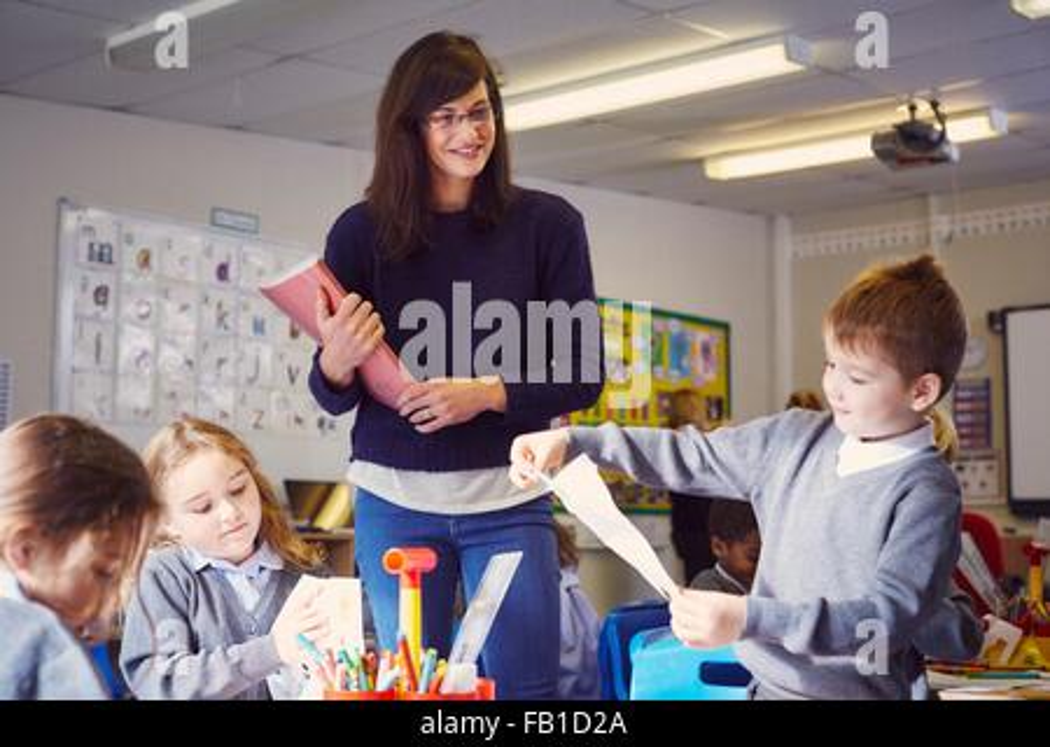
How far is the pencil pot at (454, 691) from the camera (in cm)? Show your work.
Edges: (395, 689), (495, 689)
Real size ~ 8.0 cm
Size in the image = 495 - 395 = 100 px
Focal length ~ 1520 px
Depth = focal length * real size / size in the image = 1520 * 8.0 / 100 = 121.6 cm
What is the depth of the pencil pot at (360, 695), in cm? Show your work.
Edges: (325, 696), (396, 695)
Real size ~ 5.5 cm
Size in the image = sqrt((396 - 325)**2 + (696 - 695)**2) = 71 px
Depth = focal length * real size / size in the image = 1520 * 5.5 / 71 = 117.7 cm
